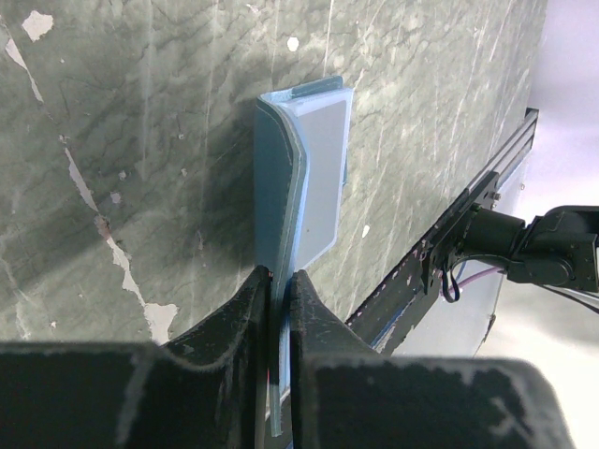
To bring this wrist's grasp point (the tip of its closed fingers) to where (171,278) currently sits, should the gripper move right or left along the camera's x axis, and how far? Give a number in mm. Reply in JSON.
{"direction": "left", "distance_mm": 53}

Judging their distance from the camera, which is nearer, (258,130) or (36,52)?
(36,52)

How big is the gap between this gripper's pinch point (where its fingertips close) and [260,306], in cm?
4.5

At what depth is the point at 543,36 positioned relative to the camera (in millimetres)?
559

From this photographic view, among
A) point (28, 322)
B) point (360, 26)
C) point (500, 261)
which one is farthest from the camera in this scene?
point (500, 261)

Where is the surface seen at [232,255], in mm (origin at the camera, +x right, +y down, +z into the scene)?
(-35, 16, 211)

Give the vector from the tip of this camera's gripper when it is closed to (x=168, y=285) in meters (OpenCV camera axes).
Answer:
(-0.054, 0.010, 0.036)

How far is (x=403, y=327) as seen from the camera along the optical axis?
0.450m

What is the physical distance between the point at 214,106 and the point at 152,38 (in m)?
0.037

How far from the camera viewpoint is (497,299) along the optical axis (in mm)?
1009

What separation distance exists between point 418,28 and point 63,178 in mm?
253

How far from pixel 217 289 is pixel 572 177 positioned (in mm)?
676

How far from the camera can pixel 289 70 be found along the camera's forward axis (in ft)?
0.662

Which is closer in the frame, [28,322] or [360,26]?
[28,322]

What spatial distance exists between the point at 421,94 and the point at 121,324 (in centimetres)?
26.8

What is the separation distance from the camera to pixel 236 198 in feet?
0.660

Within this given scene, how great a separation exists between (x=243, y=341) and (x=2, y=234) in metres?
0.099

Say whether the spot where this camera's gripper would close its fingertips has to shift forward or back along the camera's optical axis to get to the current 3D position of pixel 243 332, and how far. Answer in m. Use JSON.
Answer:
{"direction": "back", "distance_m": 0.064}

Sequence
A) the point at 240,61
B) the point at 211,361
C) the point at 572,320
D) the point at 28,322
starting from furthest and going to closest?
the point at 572,320 > the point at 240,61 > the point at 28,322 > the point at 211,361

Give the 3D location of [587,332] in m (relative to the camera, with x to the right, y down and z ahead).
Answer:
(0.660, 0.248, 0.914)

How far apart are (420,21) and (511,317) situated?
35.97 inches

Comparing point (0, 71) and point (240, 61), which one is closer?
point (0, 71)

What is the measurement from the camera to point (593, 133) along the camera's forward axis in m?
0.606

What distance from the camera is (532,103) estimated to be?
64.1cm

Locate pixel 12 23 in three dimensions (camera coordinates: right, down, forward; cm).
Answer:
(-8.2, -5.7, 11.4)

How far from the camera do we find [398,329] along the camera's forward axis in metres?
0.436

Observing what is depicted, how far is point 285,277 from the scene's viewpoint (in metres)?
0.127
